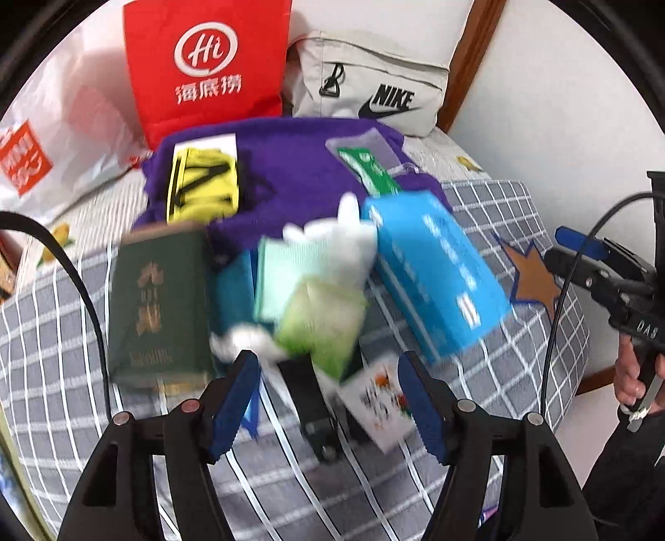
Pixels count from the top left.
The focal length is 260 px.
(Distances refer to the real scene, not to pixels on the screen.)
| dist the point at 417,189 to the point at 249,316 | 25 cm |
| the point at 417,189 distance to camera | 29 cm |
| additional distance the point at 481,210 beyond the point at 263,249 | 13 cm |
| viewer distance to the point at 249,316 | 21 cm |
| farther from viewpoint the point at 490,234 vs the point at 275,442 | the point at 490,234 |
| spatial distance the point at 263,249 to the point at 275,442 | 16 cm |
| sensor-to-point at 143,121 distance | 24 cm |
